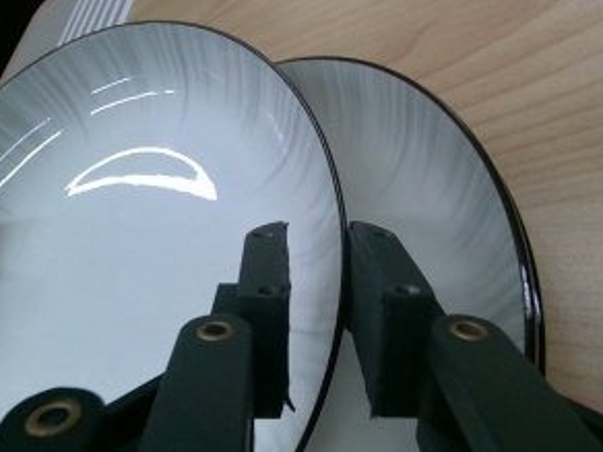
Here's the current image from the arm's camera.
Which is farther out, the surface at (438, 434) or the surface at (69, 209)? Between the surface at (438, 434) and the surface at (69, 209), the greater distance from the camera belongs to the surface at (69, 209).
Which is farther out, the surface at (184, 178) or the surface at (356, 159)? Between the surface at (184, 178) and the surface at (356, 159), the greater distance from the camera belongs to the surface at (184, 178).
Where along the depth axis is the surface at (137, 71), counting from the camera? The surface at (137, 71) lies at roughly 17.2 cm from the camera.
